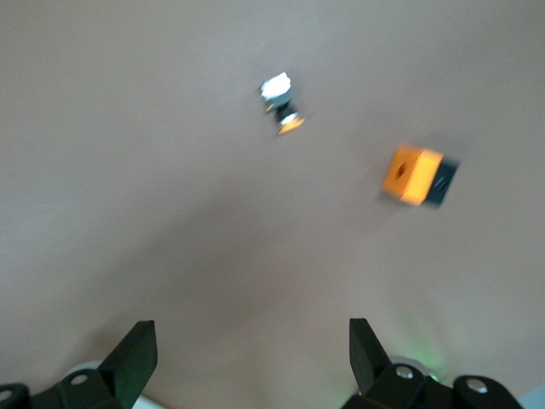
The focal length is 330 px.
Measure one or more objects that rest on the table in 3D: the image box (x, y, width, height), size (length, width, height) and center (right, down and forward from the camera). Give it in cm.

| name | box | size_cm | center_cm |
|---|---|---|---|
| orange and black block | [382, 146, 76, 59] | [8.0, 6.8, 7.5] | [22.4, -4.6, 51.2] |

